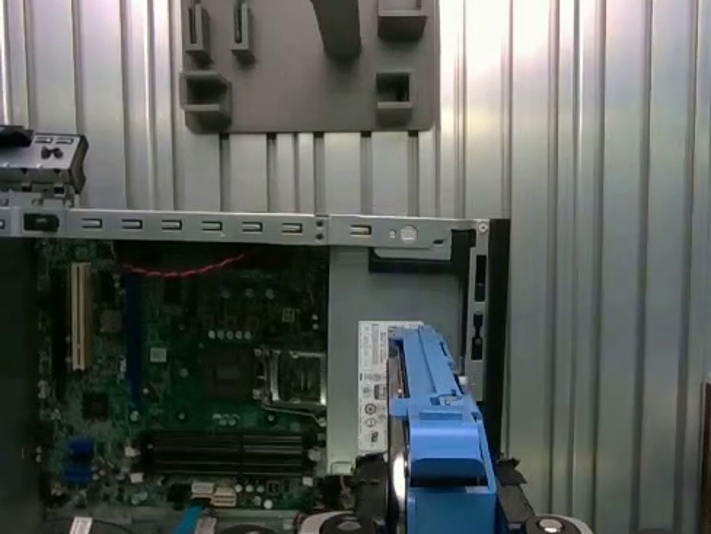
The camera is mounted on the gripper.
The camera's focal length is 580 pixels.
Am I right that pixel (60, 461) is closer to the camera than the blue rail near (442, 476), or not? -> no
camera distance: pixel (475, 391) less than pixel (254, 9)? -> yes
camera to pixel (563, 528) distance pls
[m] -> 0.108
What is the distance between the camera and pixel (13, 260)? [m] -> 0.455
